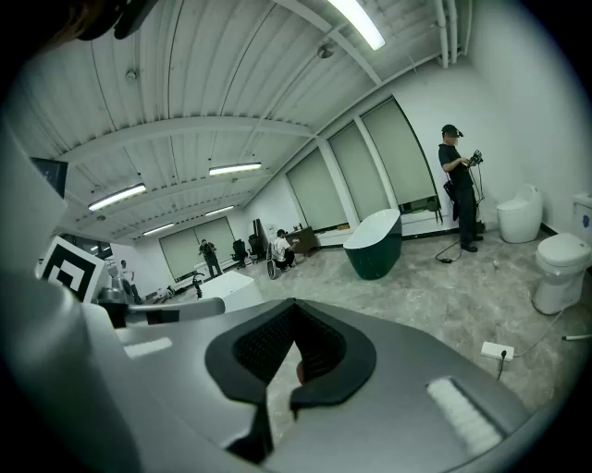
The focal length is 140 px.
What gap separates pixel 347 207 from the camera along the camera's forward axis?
111.86 inches

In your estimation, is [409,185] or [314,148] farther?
[314,148]

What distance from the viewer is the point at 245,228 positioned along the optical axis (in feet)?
18.498

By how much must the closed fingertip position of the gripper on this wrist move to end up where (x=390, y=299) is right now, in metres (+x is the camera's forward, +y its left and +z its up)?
(1.008, -0.911, -0.606)

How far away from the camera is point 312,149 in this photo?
3.034 metres

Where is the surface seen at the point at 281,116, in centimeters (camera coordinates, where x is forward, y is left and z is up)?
(201.1, 25.2, 197.0)

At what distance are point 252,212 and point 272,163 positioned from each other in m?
2.644

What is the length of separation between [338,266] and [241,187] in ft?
12.931

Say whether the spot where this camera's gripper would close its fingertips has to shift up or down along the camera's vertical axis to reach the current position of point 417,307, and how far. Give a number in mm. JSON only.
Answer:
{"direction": "down", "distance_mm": 586}

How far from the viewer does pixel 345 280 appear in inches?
71.23

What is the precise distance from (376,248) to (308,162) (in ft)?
9.052

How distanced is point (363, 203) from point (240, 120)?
8.651 ft

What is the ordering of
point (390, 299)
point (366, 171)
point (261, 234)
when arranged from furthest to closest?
point (261, 234)
point (366, 171)
point (390, 299)

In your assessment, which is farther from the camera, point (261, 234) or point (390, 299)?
point (261, 234)

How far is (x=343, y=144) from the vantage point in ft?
8.284

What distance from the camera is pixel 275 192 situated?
4546mm

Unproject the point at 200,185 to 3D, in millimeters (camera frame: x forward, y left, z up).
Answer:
(2853, 2274, 1089)

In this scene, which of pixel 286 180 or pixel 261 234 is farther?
pixel 261 234

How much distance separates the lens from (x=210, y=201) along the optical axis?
441.5 centimetres

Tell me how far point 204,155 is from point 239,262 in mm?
4289

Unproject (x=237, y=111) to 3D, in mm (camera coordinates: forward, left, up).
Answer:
(1521, 829, 1685)

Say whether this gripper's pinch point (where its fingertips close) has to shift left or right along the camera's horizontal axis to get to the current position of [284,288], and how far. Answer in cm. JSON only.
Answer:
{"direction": "left", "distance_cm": 19.4}

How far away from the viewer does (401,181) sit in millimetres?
2012

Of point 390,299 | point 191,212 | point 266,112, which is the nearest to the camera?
point 390,299

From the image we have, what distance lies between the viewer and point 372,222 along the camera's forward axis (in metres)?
2.171

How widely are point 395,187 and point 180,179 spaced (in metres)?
4.311

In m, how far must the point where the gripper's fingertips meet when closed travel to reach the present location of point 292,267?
3.179
